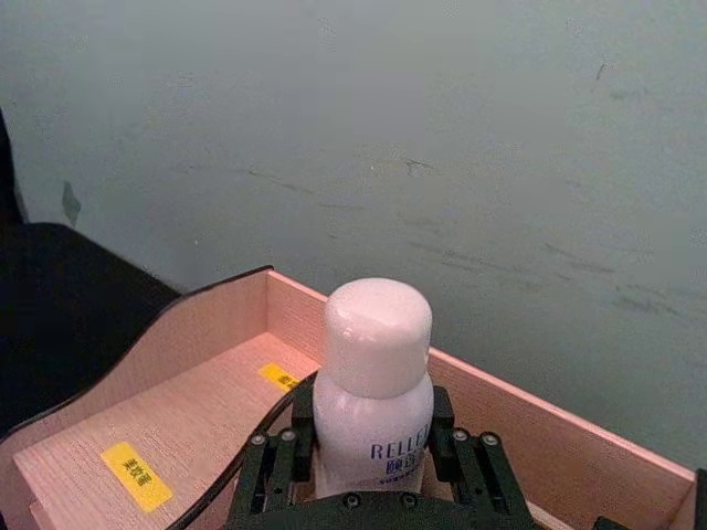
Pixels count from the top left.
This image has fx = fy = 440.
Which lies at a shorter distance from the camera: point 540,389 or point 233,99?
Point 540,389.
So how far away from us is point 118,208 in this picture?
611 mm from the camera.
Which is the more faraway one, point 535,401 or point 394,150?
Point 394,150, it's more distant.
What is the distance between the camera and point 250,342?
Maybe 332 mm.
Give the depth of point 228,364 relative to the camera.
About 305 mm.
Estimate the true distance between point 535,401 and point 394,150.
About 194 mm apart.
